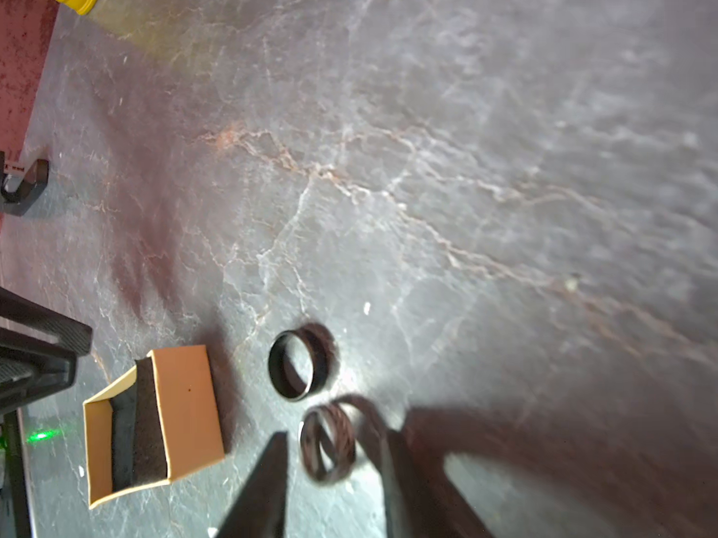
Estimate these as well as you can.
depth of the black clip @ (13,183)
Use millimeters. Answer: 309 mm
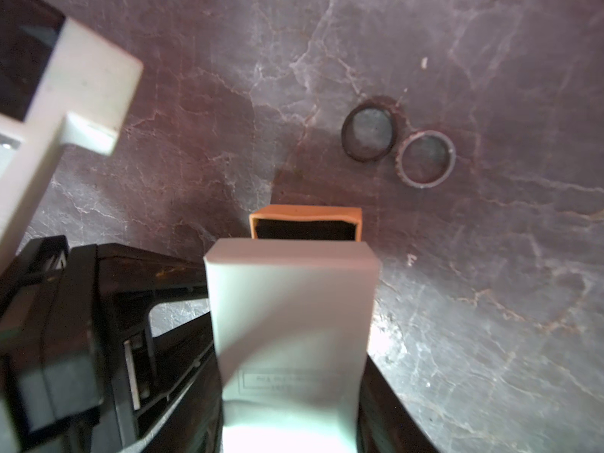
depth of the spot at (437,384)
Use millimeters. Answer: 141 mm
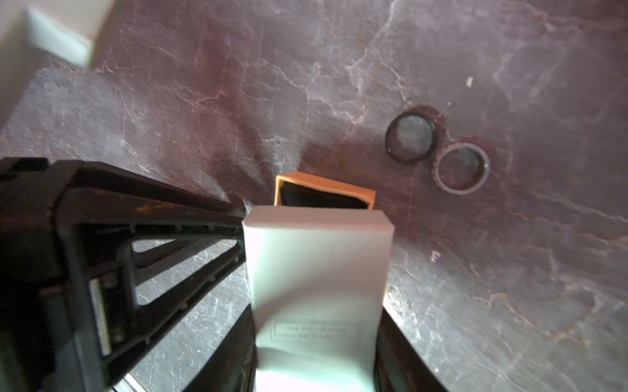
depth of the mint-green lid @ (317,268)
Use millimeters. Answer: 75 mm
